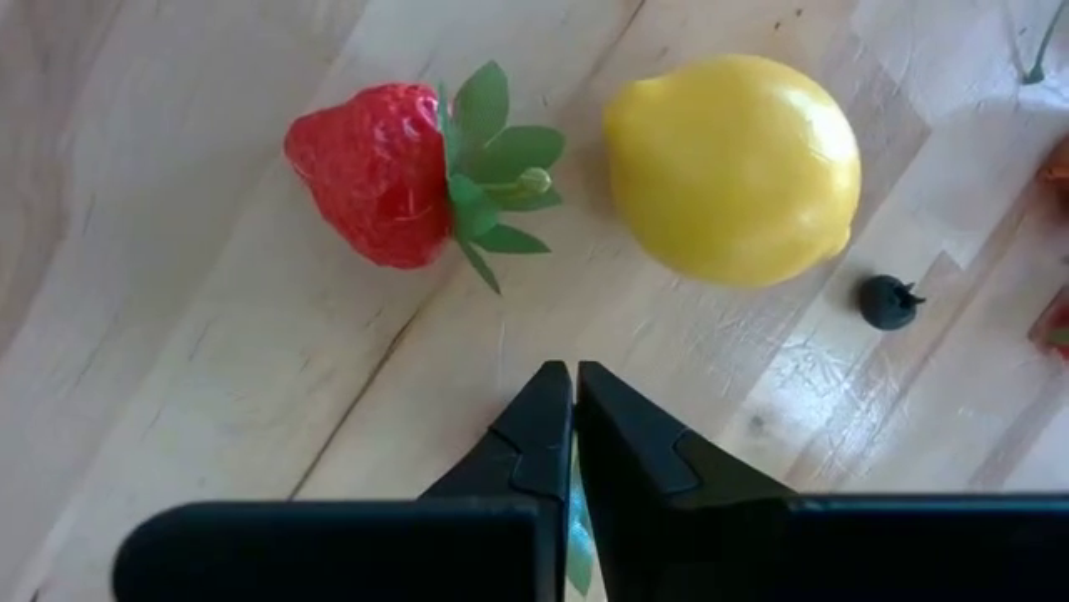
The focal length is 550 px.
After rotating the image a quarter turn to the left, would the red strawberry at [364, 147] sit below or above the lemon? below
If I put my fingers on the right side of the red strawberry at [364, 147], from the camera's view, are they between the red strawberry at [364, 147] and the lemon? yes
